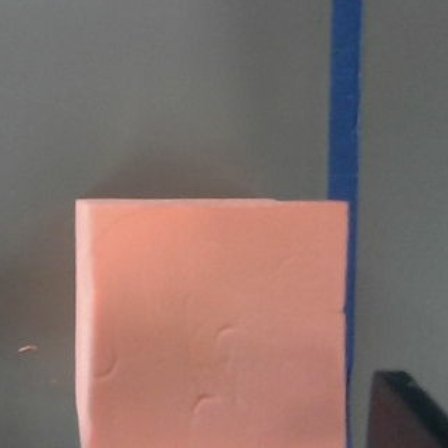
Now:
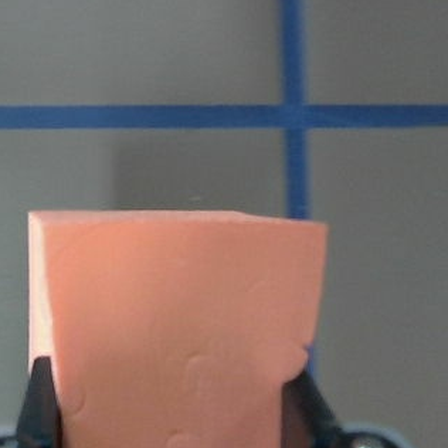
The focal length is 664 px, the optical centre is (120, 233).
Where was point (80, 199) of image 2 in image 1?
out of view
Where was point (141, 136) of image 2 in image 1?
out of view
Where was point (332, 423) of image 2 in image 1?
on the gripper
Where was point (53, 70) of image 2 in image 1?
out of view
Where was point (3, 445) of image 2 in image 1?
on the gripper
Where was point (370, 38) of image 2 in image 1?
out of view
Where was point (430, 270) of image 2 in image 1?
out of view
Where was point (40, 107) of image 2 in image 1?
out of view
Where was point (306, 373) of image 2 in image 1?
on the gripper
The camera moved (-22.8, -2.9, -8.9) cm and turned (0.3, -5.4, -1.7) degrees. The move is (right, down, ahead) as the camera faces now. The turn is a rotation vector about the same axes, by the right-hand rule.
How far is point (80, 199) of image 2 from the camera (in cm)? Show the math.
Match in image 1: out of view, so can't triangulate
Depth by eye: about 28.9 cm
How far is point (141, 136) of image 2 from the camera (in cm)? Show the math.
Match in image 1: out of view, so can't triangulate
Depth by eye: about 28.6 cm
